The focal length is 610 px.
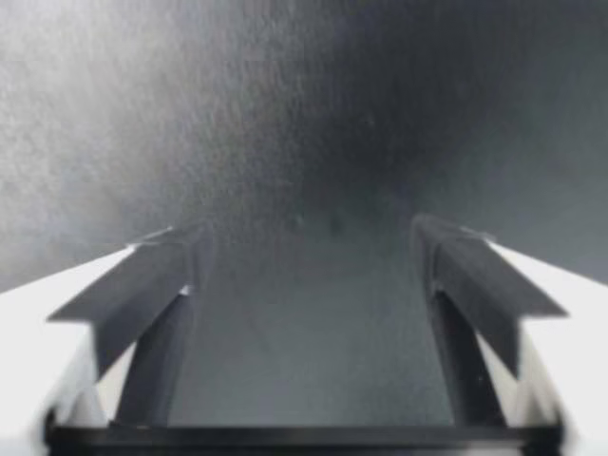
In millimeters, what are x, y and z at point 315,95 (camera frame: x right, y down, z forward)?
(6, -55, 234)

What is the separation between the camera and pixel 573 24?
216 millimetres

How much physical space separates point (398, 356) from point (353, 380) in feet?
0.075

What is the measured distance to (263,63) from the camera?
0.763ft

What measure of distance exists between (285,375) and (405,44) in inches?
5.83

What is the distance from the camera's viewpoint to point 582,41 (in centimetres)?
21.7

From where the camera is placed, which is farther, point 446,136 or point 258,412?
point 258,412

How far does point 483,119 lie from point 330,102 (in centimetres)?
5.8

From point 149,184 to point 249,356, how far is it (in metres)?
0.087

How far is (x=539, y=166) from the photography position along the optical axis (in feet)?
0.754

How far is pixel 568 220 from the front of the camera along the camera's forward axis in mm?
236

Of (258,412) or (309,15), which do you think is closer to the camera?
(309,15)

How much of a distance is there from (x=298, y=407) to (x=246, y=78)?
0.477 ft

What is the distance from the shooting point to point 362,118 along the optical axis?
0.768ft

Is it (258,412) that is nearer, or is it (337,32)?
(337,32)

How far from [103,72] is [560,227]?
191 mm

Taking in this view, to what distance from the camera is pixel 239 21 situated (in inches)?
9.02

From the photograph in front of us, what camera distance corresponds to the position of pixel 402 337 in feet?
0.848

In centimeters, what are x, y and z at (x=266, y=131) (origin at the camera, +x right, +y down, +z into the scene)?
(-1.4, -4.2, 24.0)

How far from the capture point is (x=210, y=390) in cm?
27.6

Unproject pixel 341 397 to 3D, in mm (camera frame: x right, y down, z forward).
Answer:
(18, 72, 270)
